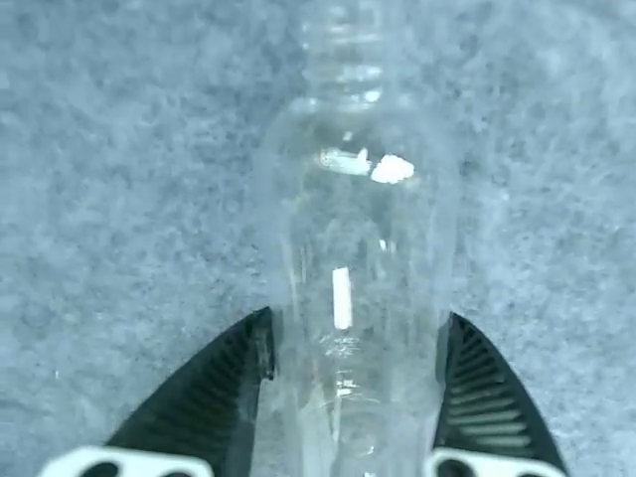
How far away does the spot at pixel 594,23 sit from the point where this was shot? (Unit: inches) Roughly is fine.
4

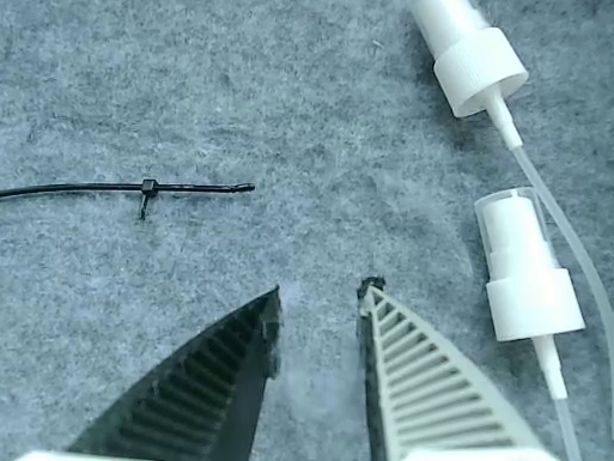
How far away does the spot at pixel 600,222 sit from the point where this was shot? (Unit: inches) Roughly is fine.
6

